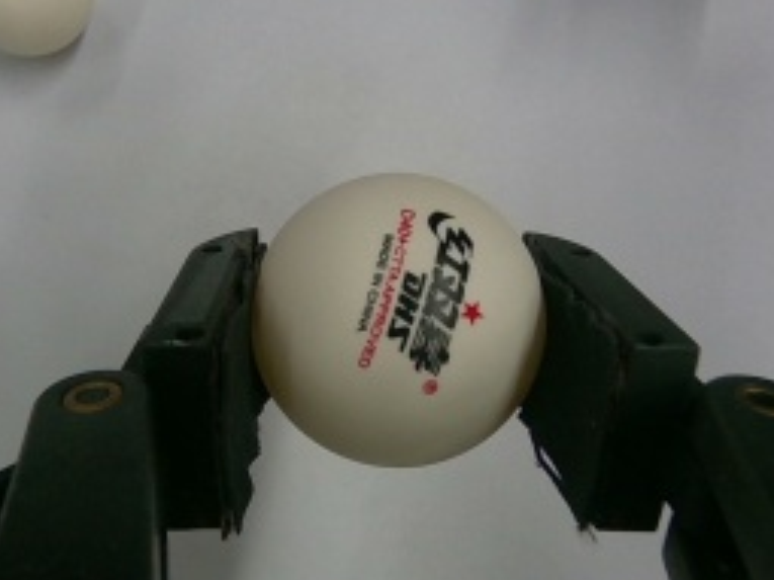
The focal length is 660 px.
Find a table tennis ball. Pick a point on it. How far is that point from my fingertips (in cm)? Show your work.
Where the fingertips would meet: pixel (387, 302), depth ≈ 11.2 cm
Table tennis ball: pixel (396, 311), depth ≈ 6.5 cm
Ahead = object depth - fingertip depth = 6.5 - 11.2 = -4.7 cm
Right of the fingertips ≈ -0.4 cm
Down from the fingertips ≈ -0.2 cm
Total distance = √(ahead² + right² + down²) = √((-4.7)² + (-0.4)² + (-0.2)²) = 4.7 cm
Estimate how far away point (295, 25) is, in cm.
21.8
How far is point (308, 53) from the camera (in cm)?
21.6
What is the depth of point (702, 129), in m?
0.22
